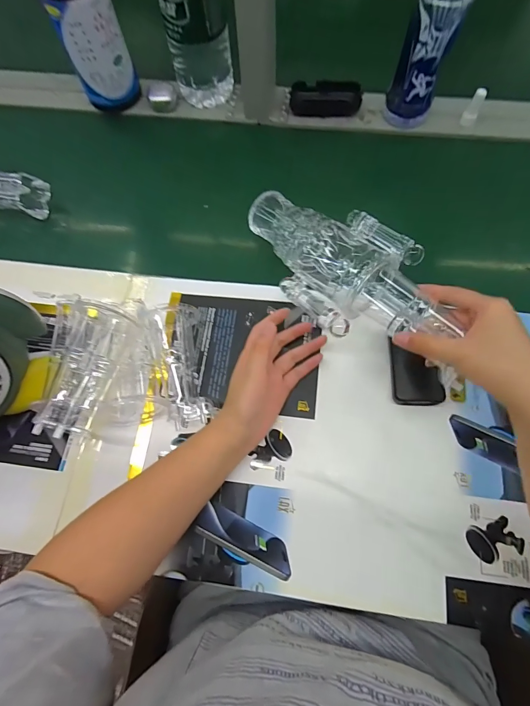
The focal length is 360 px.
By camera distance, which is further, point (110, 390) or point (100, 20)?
point (100, 20)

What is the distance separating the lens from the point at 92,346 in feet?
1.262

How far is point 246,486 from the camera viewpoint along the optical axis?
1.256 feet

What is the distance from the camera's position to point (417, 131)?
58.1 centimetres

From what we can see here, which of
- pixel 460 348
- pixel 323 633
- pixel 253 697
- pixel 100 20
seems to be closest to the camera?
pixel 253 697

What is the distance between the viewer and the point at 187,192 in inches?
34.59

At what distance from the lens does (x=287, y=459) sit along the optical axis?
39.1 centimetres

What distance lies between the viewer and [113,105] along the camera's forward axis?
58.0 cm

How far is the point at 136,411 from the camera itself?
1.306 feet

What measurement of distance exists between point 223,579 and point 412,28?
68.8 centimetres

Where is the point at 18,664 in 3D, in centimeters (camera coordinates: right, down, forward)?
(-15.8, 20.0, 22.9)

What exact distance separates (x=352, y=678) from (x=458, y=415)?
0.270m

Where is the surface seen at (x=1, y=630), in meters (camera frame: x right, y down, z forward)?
(-0.193, 0.203, 0.262)

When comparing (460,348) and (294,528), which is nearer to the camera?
(460,348)

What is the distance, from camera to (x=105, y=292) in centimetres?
46.5

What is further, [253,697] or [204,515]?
[204,515]

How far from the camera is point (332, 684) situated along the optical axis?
0.807 ft

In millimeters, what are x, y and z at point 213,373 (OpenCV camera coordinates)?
(-62, 24, 428)

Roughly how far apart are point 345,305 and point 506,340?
0.143 meters

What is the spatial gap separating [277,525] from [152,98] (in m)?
0.643

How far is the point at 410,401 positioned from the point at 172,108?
58.2 centimetres

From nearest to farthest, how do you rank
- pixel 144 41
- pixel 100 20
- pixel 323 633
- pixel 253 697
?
pixel 253 697, pixel 323 633, pixel 100 20, pixel 144 41

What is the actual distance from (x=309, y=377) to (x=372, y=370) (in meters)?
0.073
